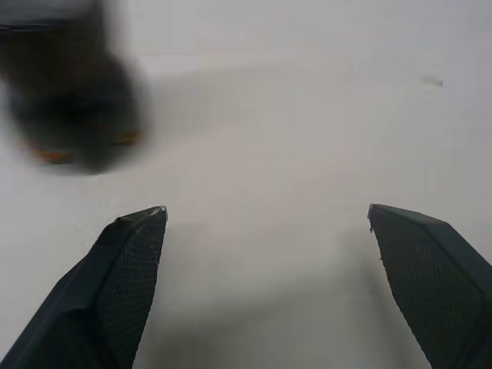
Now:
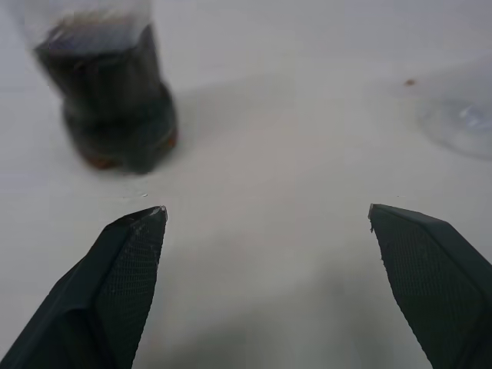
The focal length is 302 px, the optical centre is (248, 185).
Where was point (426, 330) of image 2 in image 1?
on the gripper
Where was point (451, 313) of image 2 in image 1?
on the gripper
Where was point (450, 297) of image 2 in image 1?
on the gripper
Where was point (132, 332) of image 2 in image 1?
on the gripper
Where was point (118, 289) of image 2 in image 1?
on the gripper
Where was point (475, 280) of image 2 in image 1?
on the gripper
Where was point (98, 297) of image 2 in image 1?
on the gripper
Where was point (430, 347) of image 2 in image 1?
on the gripper
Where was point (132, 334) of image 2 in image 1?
on the gripper
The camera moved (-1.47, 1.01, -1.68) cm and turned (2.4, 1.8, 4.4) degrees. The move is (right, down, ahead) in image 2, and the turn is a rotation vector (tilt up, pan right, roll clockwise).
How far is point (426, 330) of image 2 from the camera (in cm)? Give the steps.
Same point in image 1: it moves with the camera, so can't triangulate
Estimated depth ~ 7.2 cm
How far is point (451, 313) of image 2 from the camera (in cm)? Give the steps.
Same point in image 1: it moves with the camera, so can't triangulate
Estimated depth ~ 6.4 cm
